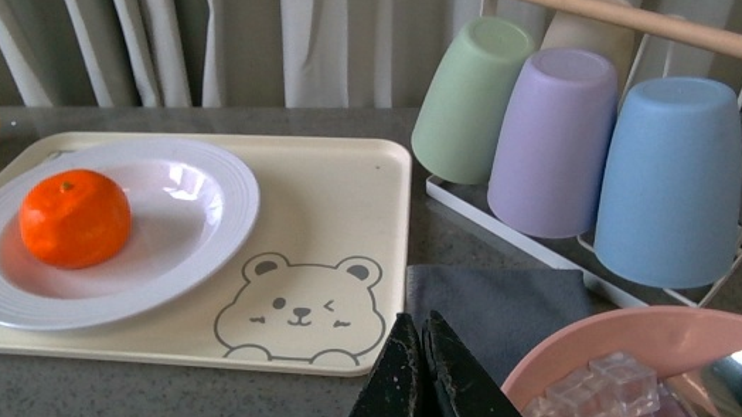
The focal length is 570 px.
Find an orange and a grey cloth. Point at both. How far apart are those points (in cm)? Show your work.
Orange: at (77, 213), depth ≈ 39.6 cm
Grey cloth: at (501, 309), depth ≈ 36.2 cm
Offset in the image plane ≈ 29.8 cm
Depth offset = 39.6 − 36.2 = 3.4 cm
Distance = √(offset in the image plane² + depth offset²) = √(29.8² + 3.4²) = 30.0 cm
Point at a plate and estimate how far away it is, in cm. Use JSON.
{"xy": [193, 195], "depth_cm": 48.4}
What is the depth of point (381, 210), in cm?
47.6
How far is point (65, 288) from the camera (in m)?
0.403
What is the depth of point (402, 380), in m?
0.079
